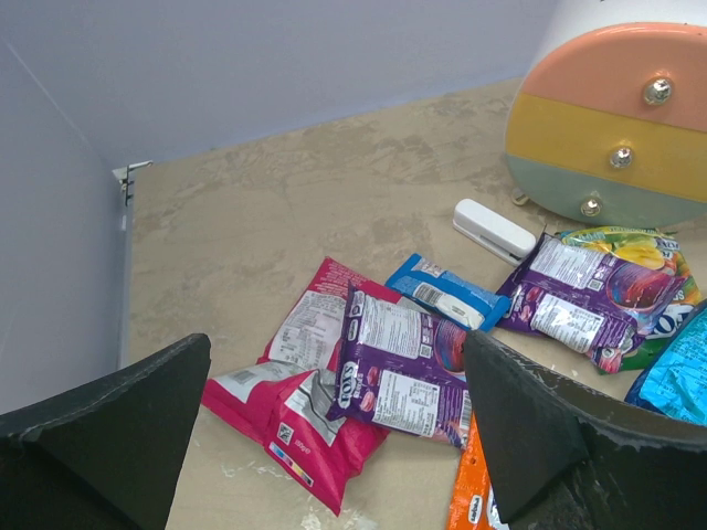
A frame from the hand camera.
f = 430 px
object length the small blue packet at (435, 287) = 13.3cm
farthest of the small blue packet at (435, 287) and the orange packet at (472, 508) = The small blue packet
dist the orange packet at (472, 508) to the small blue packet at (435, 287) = 22.1cm
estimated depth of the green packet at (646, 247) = 47.6cm
